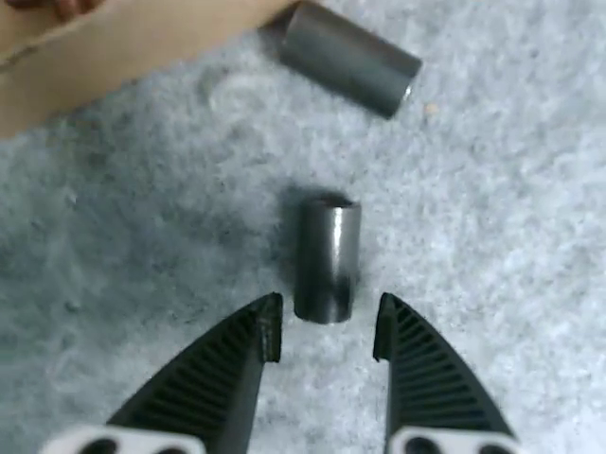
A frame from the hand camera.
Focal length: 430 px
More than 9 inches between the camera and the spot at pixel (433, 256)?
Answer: nope
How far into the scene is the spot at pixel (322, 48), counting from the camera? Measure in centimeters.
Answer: 11 centimeters
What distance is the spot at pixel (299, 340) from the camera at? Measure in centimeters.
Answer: 14 centimeters
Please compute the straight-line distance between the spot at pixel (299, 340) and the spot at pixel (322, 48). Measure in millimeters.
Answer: 87 millimeters
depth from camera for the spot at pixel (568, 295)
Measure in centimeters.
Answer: 13 centimeters
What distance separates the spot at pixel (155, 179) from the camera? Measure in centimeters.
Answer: 13 centimeters
